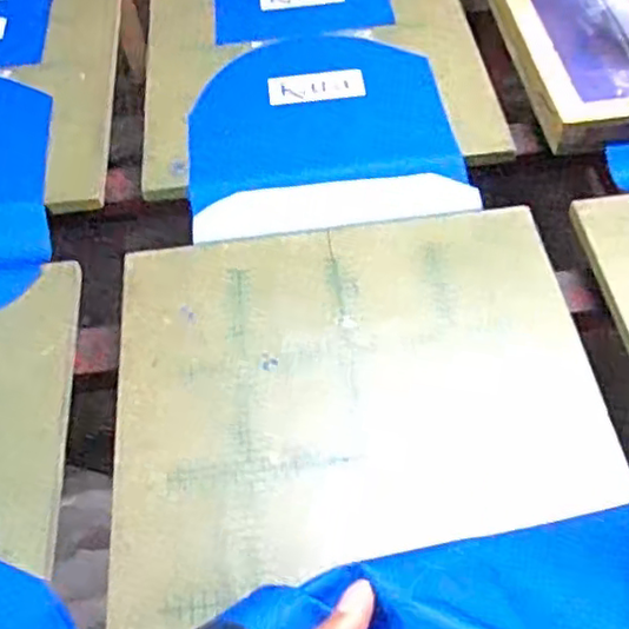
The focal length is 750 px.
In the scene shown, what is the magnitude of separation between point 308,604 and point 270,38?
2.955 ft

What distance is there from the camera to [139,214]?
0.89 m

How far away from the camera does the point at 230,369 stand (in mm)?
726

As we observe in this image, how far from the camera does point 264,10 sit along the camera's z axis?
1.09 meters

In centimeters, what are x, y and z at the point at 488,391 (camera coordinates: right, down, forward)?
(16.5, 7.3, 70.7)

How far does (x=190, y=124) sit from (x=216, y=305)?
0.29 metres

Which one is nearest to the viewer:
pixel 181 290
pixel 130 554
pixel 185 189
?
pixel 130 554

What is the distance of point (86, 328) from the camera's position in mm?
856

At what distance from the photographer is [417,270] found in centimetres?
77.6

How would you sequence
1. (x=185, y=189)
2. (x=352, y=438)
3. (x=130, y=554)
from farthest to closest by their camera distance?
(x=185, y=189) > (x=352, y=438) > (x=130, y=554)

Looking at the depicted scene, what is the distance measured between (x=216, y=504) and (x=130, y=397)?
0.14 meters

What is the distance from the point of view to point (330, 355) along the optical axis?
2.410ft

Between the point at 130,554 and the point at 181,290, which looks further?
the point at 181,290

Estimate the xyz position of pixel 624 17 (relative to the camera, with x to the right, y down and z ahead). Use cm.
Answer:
(42.5, -40.7, 100.8)

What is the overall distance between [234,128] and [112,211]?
182mm

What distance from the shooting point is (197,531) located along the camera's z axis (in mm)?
633

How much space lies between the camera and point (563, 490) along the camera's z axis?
0.64 m

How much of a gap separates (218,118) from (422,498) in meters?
0.54

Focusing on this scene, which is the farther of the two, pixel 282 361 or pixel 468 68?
pixel 468 68

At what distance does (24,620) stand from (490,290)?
51.3cm

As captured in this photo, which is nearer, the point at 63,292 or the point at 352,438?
the point at 352,438

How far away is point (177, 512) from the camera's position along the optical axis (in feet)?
2.10

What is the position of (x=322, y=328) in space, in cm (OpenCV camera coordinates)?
(0.8, 1.4, 75.3)
